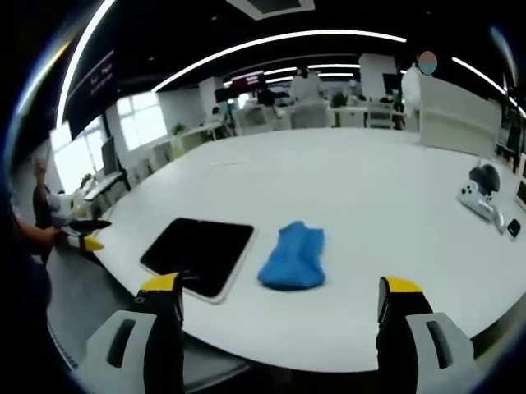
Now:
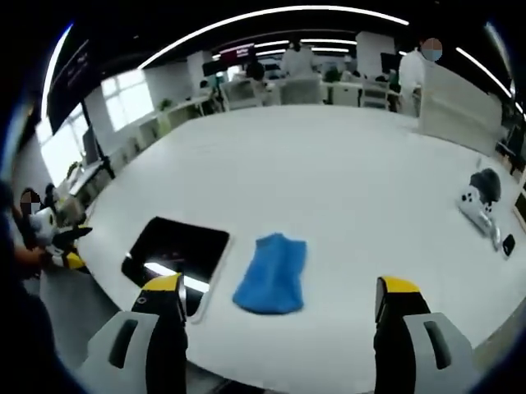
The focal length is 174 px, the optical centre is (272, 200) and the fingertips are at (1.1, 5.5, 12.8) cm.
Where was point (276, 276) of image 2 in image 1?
[297, 257]
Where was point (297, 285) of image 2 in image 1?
[317, 264]
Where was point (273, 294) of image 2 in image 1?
[295, 272]
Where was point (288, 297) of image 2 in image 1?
[310, 274]
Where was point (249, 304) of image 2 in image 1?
[273, 280]
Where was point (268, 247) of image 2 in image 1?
[289, 233]
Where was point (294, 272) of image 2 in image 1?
[314, 254]
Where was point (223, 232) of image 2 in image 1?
[247, 226]
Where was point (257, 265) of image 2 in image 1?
[280, 249]
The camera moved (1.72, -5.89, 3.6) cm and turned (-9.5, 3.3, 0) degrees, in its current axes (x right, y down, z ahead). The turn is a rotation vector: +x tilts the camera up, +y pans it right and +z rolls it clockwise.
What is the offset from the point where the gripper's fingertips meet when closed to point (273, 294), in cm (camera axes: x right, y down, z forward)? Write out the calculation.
Same point in image 1: (295, 272)
Lens distortion: too large to triangulate
Estimated depth ≈ 18.3 cm
Right of the camera ≈ 0.0 cm
Down from the camera ≈ 11.0 cm
From the fingertips = (right, down, depth) - fingertips = (0.0, 11.0, 18.3) - (1.1, 5.5, 12.8) = (-1.1, 5.5, 5.5) cm
Between the fingers? no
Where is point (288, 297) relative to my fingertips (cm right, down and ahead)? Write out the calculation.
Same point in image 1: (310, 274)
Lens distortion: too large to triangulate
Estimated depth ≈ 18.2 cm
Right of the camera ≈ 1.9 cm
Down from the camera ≈ 11.4 cm
From the fingertips = (right, down, depth) - fingertips = (1.9, 11.4, 18.2) - (1.1, 5.5, 12.8) = (0.8, 5.9, 5.4) cm
Between the fingers? no
